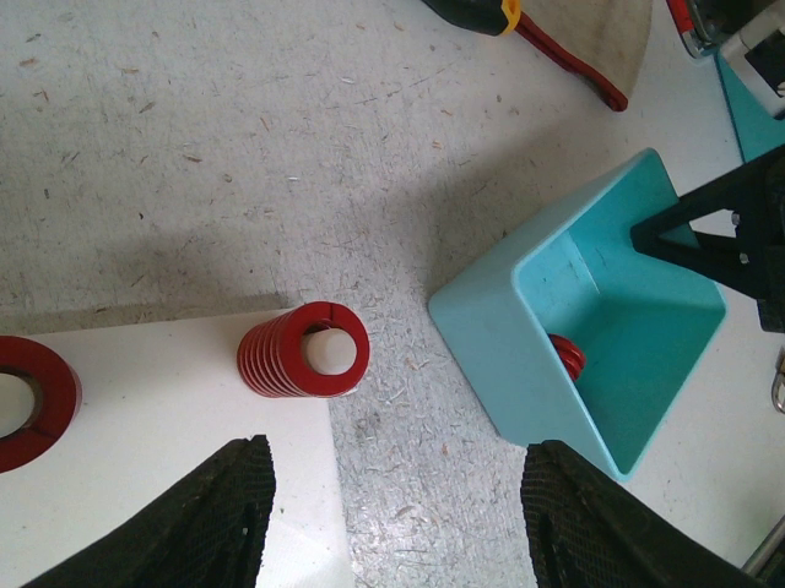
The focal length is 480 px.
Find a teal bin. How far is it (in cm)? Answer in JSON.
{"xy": [491, 332], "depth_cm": 21.5}
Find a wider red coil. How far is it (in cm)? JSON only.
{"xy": [31, 397], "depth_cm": 10.4}
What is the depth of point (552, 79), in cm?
33.8
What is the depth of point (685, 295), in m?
0.283
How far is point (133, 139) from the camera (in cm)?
18.6
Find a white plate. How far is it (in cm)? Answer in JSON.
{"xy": [161, 418], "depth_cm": 16.4}
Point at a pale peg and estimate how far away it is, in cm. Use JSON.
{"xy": [325, 353], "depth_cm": 13.9}
